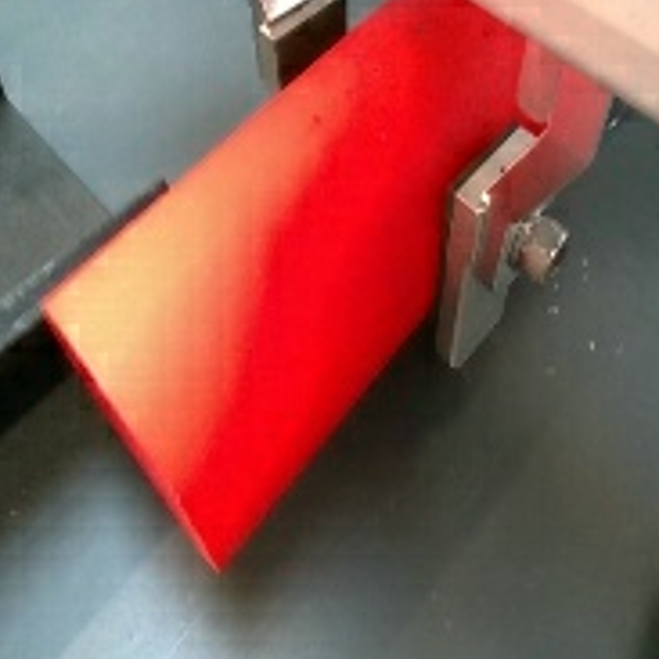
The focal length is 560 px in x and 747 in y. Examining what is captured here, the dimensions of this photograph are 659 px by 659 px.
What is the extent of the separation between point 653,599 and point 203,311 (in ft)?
0.35

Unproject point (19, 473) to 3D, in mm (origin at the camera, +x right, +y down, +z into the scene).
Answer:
(-72, 25, 133)

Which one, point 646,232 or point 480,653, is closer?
point 480,653

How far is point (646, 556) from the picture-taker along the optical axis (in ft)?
0.40

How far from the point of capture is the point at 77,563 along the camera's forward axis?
122mm

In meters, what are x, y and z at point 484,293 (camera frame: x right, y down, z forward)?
(0.037, -0.006, 0.133)

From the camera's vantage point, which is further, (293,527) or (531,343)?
(531,343)

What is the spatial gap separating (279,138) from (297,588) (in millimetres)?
72

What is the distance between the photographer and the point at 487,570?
12.1cm

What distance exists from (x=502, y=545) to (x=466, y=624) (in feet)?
0.05

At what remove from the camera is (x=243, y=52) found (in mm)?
215

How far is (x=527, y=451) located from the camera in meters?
0.14

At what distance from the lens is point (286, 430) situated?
0.12m

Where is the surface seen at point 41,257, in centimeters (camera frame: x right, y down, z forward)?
(-7.8, -1.5, 15.5)

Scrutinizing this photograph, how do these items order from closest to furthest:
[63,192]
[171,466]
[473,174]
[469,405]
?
[171,466] → [473,174] → [469,405] → [63,192]

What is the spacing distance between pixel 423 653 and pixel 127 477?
7.3cm

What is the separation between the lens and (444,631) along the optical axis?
11.5 cm

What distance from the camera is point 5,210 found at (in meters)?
0.16

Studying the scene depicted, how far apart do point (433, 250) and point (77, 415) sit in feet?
0.30

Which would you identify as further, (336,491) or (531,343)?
(531,343)

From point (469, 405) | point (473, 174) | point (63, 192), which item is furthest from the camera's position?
point (63, 192)

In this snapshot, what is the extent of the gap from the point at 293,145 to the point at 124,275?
0.04 meters

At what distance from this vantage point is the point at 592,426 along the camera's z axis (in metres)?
0.14
